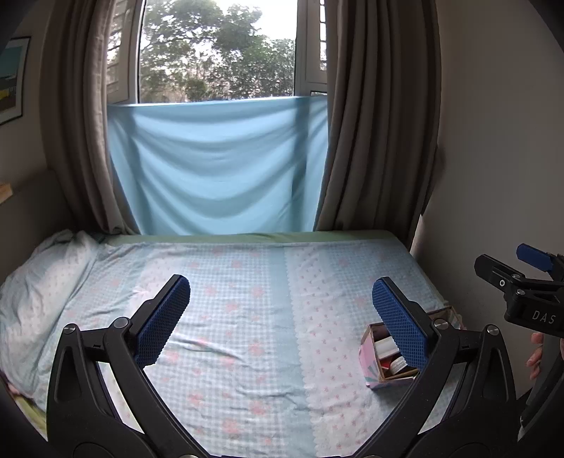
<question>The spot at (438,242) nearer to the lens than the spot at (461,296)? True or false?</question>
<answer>False.</answer>
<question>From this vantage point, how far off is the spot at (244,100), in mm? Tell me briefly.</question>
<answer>929 millimeters or so.</answer>
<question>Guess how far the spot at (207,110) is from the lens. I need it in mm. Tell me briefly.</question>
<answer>Somewhere near 931 millimeters.</answer>
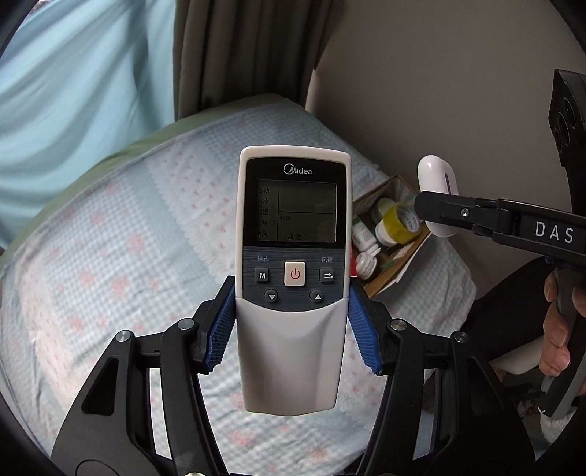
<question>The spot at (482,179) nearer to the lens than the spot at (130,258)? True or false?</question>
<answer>False.</answer>
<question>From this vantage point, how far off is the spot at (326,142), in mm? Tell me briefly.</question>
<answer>703 millimeters or so.</answer>
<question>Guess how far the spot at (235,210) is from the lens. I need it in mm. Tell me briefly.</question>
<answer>Somewhere near 519 millimeters.</answer>
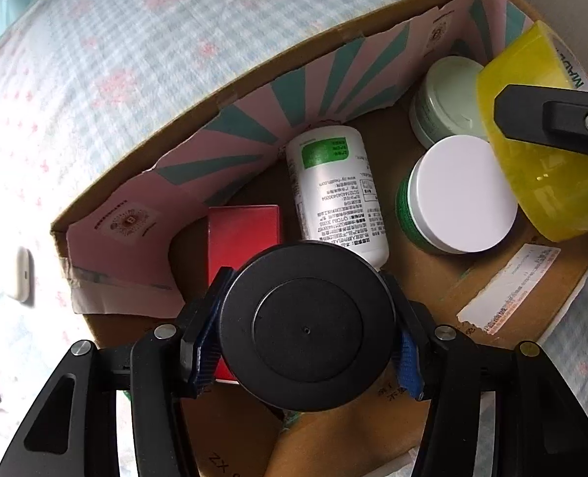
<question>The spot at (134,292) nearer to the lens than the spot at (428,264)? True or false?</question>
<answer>True.</answer>
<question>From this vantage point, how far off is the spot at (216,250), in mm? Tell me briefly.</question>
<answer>164 millimeters or so.</answer>
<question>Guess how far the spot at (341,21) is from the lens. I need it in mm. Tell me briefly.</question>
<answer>Somewhere near 213 millimeters.</answer>
